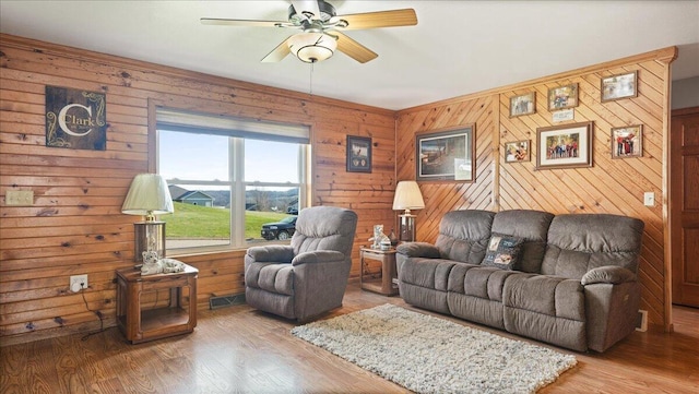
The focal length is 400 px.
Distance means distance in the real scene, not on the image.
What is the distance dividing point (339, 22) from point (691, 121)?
4.10 meters

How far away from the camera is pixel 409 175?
18.8 feet

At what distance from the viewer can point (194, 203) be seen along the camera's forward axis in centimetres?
421

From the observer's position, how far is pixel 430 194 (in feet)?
17.9

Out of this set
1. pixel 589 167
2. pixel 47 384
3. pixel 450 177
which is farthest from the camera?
pixel 450 177

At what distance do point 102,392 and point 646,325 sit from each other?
416 centimetres

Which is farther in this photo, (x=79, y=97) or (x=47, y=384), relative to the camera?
(x=79, y=97)

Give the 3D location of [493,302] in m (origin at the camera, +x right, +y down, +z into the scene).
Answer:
(1.22, 0.90, 3.41)

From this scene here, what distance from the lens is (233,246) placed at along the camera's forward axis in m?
4.46

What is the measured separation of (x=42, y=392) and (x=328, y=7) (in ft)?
9.47

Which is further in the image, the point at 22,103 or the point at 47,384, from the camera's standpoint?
the point at 22,103

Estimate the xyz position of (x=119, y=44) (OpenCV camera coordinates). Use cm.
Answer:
(-188, -125, 329)

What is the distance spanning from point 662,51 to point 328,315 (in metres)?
3.70

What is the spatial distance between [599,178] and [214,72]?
12.8 feet

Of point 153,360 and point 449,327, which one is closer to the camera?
point 153,360

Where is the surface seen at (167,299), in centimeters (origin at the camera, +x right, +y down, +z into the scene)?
(-174, 98, 386)

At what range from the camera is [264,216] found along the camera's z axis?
15.6 ft

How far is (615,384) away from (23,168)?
4502mm

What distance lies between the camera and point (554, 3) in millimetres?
2580

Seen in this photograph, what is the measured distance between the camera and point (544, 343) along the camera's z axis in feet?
10.3

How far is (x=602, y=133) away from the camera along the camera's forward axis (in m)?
3.82

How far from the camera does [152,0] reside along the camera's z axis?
2.55 meters

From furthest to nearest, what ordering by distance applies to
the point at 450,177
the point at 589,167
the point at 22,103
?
the point at 450,177, the point at 589,167, the point at 22,103
